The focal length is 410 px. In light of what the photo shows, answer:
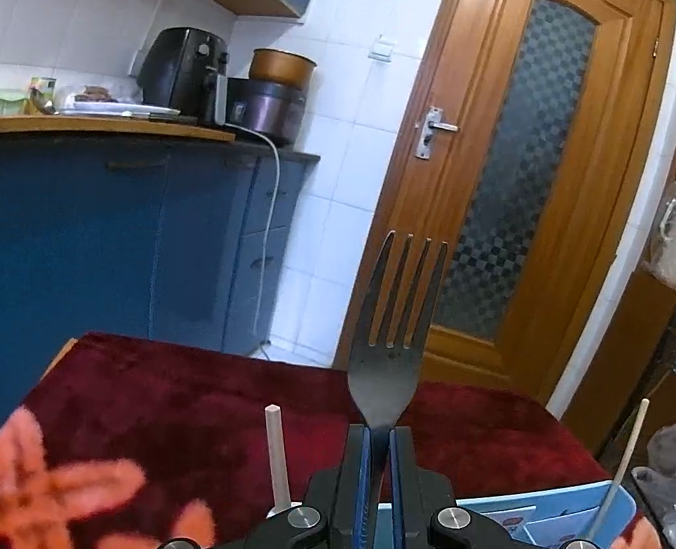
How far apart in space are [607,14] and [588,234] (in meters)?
0.86

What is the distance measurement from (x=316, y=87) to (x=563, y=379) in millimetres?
1440

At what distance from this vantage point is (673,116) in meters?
1.03

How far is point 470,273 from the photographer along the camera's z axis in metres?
1.35

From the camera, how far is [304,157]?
1372 millimetres

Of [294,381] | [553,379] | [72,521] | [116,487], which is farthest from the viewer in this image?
[553,379]

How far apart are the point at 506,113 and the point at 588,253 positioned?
562 mm

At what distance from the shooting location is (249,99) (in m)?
1.22

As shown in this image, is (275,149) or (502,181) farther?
(502,181)

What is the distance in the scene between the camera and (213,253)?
1.05 m

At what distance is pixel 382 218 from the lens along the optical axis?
137.5cm

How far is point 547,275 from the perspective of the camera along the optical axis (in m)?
1.29

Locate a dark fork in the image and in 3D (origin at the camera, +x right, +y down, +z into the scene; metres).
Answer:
[385,380], at (0.015, 0.034, 0.126)

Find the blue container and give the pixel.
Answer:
[616, 516]

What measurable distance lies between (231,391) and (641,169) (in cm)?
148.3

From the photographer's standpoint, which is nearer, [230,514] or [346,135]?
[230,514]

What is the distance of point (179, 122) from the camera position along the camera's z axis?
2.346 ft

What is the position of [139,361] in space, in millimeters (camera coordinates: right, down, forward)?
(-188, 75, 346)

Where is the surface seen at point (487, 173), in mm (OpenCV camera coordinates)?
(482, -344, 1262)
